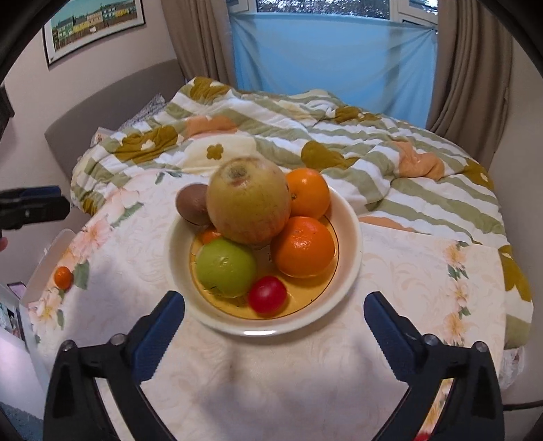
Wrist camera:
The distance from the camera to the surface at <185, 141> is 82.3 cm.
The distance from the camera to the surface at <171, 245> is 20.8 cm.
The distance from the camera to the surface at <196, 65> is 116.5 cm.
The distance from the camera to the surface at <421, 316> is 16.0 cm.
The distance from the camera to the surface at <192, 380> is 14.3 cm.
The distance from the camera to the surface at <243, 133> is 81.8 cm.
